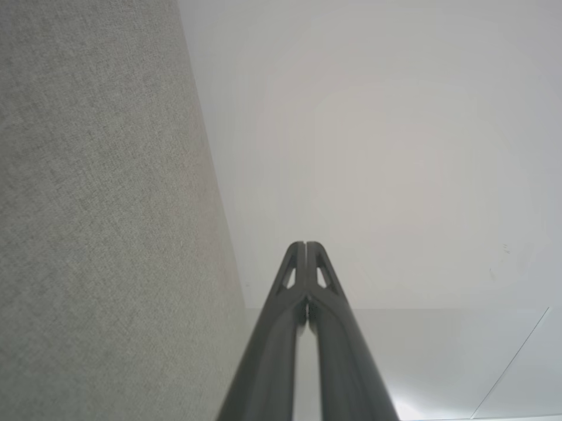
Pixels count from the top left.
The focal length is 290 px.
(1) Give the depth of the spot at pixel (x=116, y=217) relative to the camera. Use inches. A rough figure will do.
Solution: 8 inches
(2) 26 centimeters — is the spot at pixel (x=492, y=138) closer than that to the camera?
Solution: no
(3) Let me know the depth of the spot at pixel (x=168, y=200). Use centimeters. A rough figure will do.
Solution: 26 centimeters
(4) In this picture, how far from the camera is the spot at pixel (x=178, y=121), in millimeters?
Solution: 283 millimeters
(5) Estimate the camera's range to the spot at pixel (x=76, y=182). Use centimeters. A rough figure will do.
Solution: 16 centimeters
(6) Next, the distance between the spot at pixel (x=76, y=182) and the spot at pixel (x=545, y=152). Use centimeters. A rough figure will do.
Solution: 63 centimeters
